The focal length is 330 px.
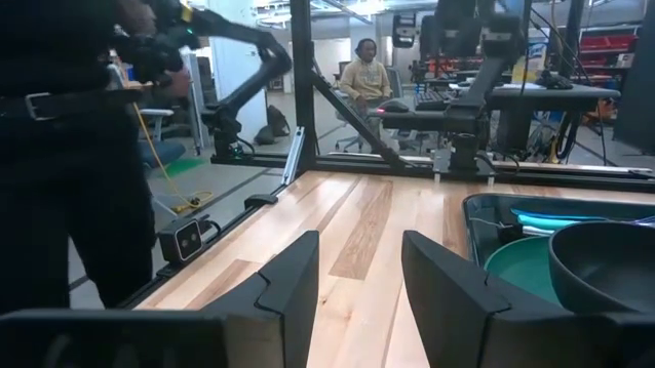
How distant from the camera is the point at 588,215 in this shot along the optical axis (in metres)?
0.526

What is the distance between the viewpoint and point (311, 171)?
2.736 feet

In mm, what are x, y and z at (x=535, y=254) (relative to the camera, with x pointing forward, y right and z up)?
(381, 241, -82)

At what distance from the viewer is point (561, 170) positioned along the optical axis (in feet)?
2.393

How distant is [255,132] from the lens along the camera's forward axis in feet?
15.659

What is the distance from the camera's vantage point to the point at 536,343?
4.7 centimetres

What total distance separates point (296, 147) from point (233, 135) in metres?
0.210

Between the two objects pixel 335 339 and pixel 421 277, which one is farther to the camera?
pixel 335 339

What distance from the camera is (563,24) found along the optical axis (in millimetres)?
1366

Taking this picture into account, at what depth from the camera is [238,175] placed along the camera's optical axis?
355.5cm

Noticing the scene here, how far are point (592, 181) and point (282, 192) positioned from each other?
0.629 meters

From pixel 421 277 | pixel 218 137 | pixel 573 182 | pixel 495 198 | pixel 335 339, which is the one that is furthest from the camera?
pixel 218 137

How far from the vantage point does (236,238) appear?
20.14 inches

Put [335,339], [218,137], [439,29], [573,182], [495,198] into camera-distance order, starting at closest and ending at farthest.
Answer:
[335,339] → [439,29] → [495,198] → [573,182] → [218,137]

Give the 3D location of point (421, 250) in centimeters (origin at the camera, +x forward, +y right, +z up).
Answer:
(8.8, 2.5, -1.8)

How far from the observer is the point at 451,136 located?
2.355 ft

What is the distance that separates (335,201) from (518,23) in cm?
41.2

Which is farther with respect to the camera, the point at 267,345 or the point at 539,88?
the point at 539,88

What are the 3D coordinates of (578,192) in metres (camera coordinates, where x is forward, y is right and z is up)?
(0.639, 0.489, -0.016)

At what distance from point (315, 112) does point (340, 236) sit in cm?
39.3

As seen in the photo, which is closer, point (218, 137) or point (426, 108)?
point (218, 137)

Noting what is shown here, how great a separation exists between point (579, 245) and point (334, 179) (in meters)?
0.511

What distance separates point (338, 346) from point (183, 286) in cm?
20.9
